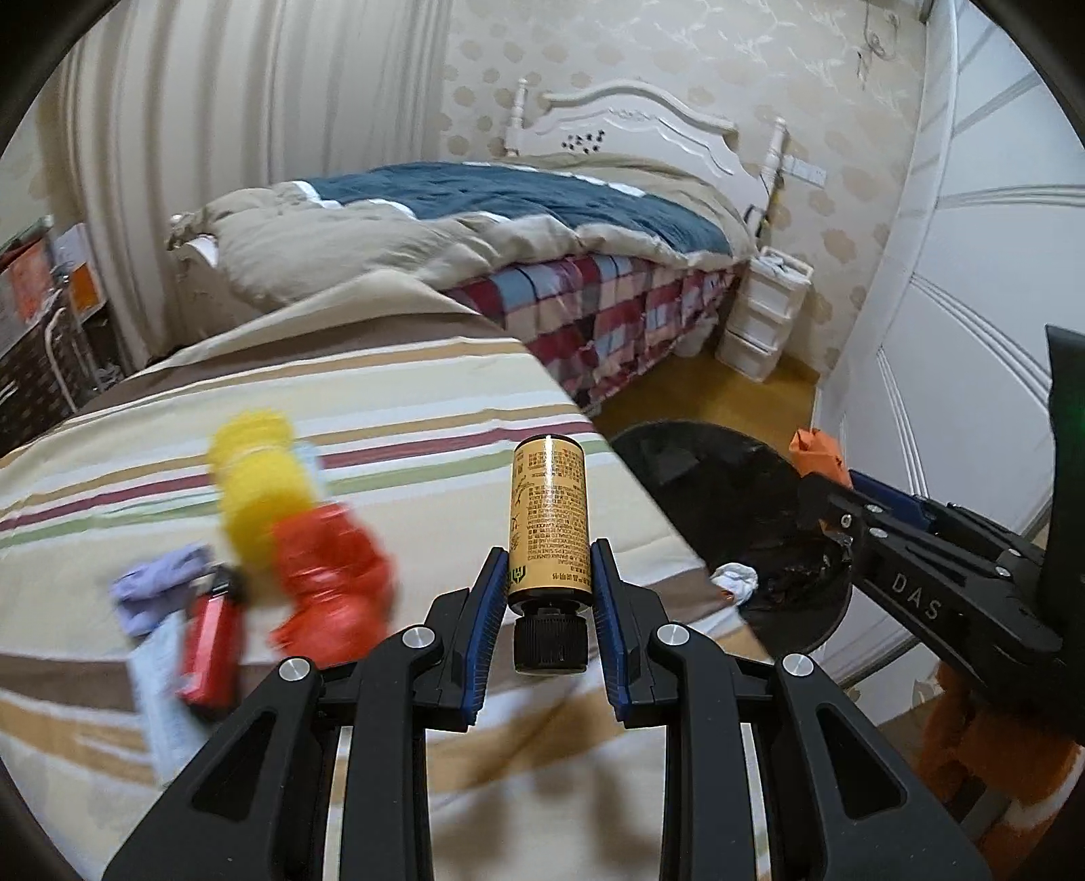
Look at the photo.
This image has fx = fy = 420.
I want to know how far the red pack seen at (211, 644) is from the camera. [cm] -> About 11.3 cm.
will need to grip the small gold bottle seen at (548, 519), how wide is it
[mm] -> Best guess: 22 mm.
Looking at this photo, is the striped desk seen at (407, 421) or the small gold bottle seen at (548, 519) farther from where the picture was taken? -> The striped desk is deeper.
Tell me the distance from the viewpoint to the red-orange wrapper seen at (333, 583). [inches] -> 5.4 in, roughly.
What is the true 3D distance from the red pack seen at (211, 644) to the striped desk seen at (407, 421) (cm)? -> It's about 17.9 cm.
